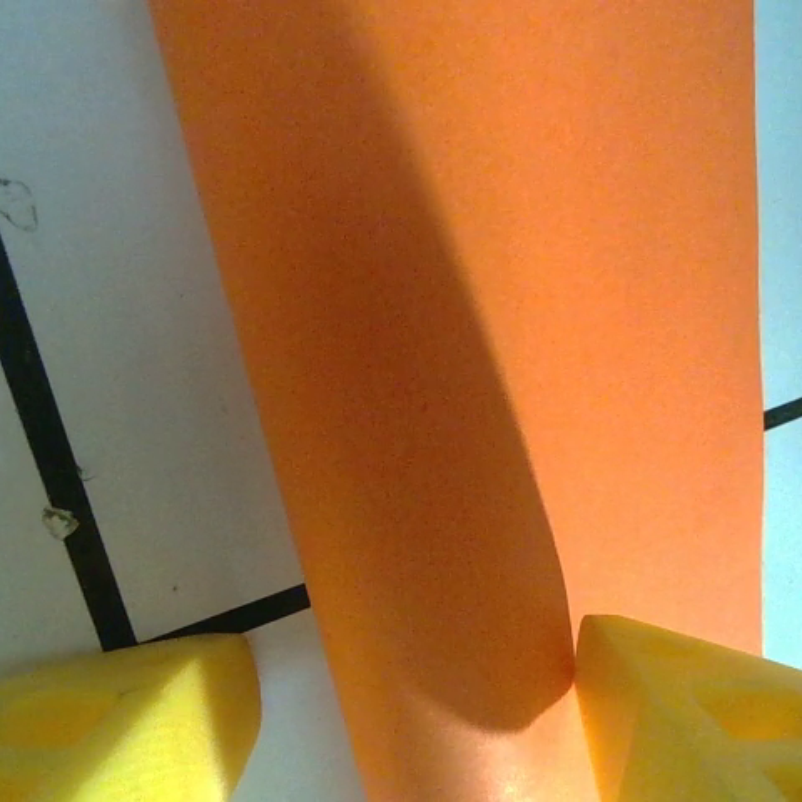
> State whether the orange sheet at (482,208) appears left or right of the gripper.
right
> What's the tool-frame vertical offset between the gripper's line and the orange sheet at (482,208)? Report lengths in centimetres.
up: 5.7 cm
> What depth does the camera see the orange sheet at (482,208) at? Report lengths in centimetres.
8.6 cm
